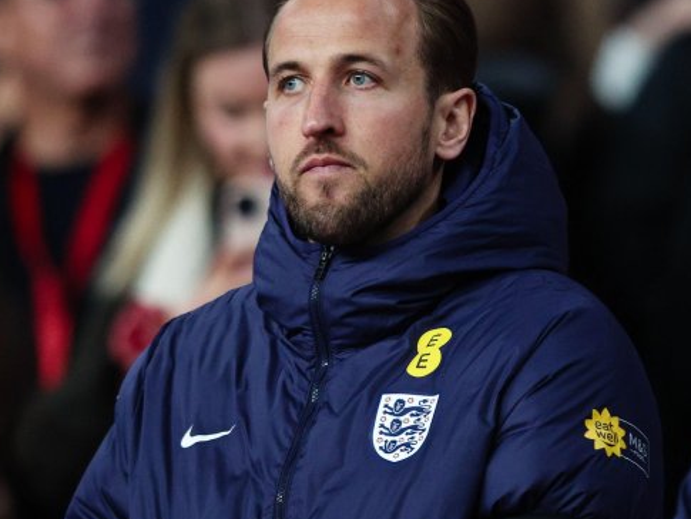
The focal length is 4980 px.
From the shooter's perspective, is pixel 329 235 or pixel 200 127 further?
pixel 200 127

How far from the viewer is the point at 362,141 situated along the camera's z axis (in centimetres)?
915

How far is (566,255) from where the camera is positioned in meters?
9.37

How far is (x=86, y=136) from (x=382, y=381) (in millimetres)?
6063

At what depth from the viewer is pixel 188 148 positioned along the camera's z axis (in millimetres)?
12877

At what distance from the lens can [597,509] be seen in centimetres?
843

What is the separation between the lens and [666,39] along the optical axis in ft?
49.1

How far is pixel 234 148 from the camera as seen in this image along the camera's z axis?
1257 centimetres

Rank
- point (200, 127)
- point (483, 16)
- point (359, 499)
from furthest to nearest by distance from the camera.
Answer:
point (483, 16)
point (200, 127)
point (359, 499)

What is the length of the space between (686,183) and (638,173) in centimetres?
14

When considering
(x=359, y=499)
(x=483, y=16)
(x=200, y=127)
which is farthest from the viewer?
(x=483, y=16)

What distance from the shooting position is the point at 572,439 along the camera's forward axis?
27.8 ft

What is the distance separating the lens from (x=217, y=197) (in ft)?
41.7

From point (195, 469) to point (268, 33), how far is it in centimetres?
104

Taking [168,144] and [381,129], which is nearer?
[381,129]

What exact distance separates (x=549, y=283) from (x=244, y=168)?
3562 mm

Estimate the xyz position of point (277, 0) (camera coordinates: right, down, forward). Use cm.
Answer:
(-13, -50, 965)

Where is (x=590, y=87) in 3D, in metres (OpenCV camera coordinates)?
(0.73, -0.51, 14.87)

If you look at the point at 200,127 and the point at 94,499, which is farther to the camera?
the point at 200,127

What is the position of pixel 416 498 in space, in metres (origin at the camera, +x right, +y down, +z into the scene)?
(0.12, 0.40, 8.41)

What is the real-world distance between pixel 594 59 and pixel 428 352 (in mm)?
7027

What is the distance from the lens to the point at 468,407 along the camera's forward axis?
338 inches

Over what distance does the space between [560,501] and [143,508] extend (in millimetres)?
943
